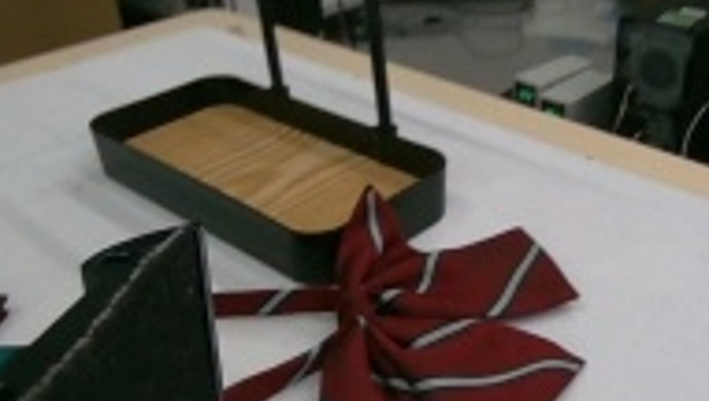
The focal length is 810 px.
<question>Compare the surface at 35,250 with the surface at 302,135: which one is closer to the camera?</question>
<answer>surface at 35,250</answer>
<question>how far is it the black tray at 250,172 to the surface at 198,287
(Unit: centimeters) Number only.</question>
<answer>36.7</answer>
<question>Report the depth value at the surface at 198,287. (Unit: centimeters) Number only.</question>
<answer>9.4</answer>
<question>How far off is the surface at 647,176 from whoever took this picture, in centimeters? Number only.</question>
<answer>46.7</answer>
<question>Quick one: depth of the black tray at 250,172, in centimeters? Number only.</question>
<answer>45.8</answer>
